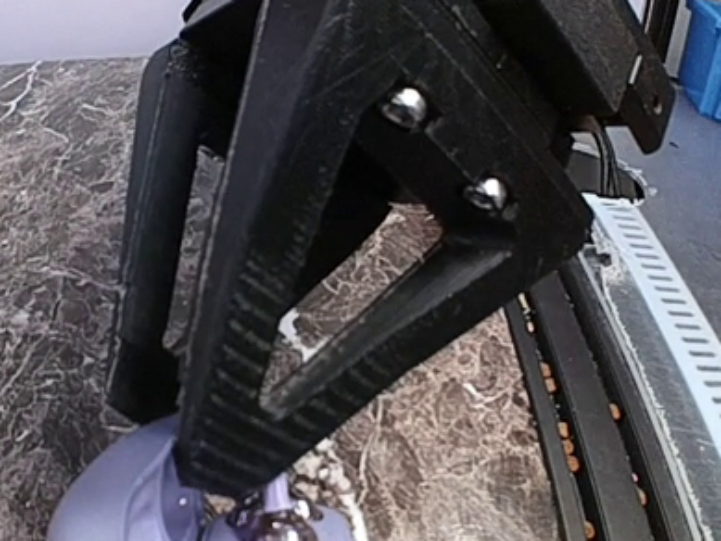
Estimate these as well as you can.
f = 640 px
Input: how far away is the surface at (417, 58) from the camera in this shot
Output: About 83 millimeters from the camera.
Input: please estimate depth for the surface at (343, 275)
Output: The surface at (343, 275) sits about 334 millimeters away.
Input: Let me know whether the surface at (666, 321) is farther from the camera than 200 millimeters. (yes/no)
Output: Yes
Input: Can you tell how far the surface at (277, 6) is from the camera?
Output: About 87 millimeters.
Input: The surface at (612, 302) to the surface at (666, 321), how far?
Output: About 33 millimeters.
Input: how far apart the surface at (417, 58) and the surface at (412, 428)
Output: 197 millimeters
